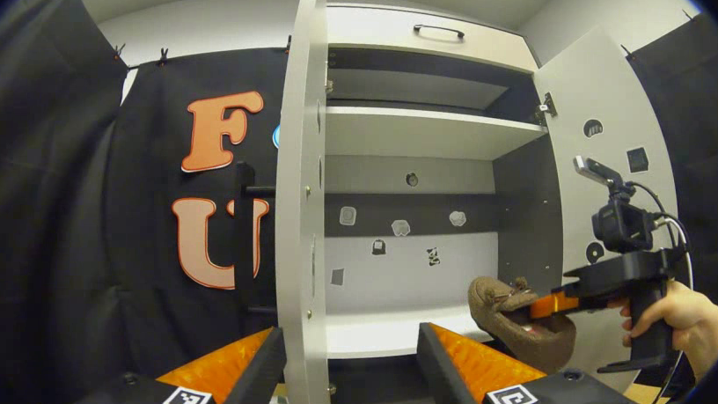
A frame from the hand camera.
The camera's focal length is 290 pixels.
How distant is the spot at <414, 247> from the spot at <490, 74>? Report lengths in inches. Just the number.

21.5

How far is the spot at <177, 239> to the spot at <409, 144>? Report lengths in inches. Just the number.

33.0

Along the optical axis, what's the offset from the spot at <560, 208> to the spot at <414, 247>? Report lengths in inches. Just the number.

9.1

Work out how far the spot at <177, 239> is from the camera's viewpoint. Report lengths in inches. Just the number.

32.8

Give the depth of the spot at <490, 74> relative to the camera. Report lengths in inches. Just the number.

22.6

